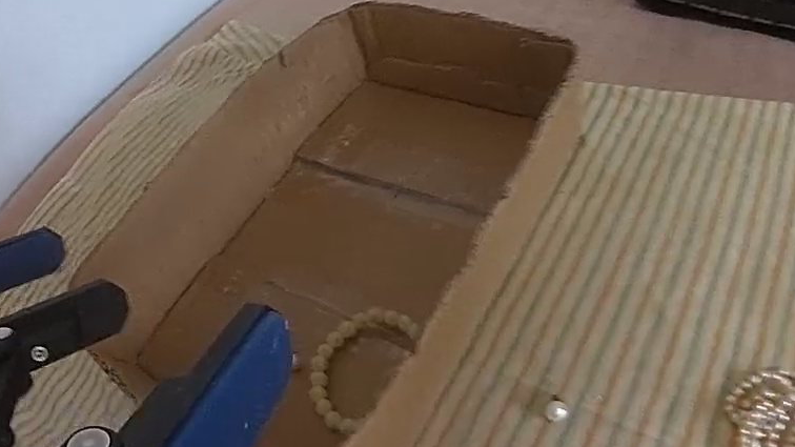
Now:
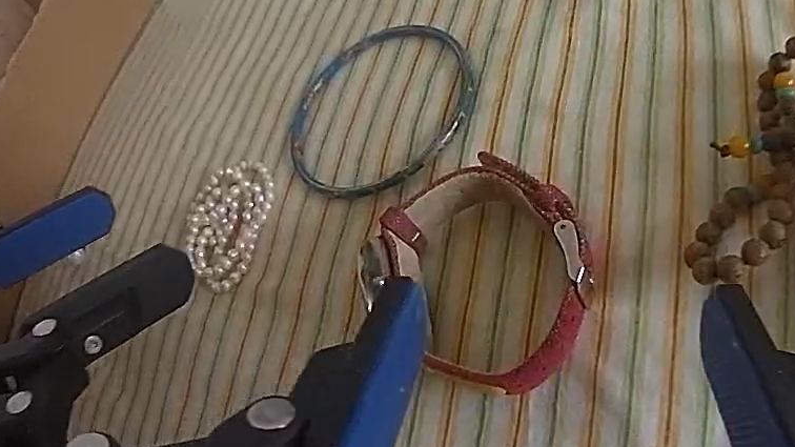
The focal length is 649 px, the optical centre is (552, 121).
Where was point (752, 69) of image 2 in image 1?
out of view
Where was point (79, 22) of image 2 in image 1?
[549, 155]
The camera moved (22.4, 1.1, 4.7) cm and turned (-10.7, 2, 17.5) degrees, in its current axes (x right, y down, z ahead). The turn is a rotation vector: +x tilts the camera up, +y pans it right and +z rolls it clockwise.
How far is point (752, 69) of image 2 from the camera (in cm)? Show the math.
In image 1: out of view, so can't triangulate
Depth by eye: about 18.3 cm
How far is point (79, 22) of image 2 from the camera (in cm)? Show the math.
In image 1: (549, 155)
Lens distortion: too large to triangulate
Depth by eye: about 26.2 cm
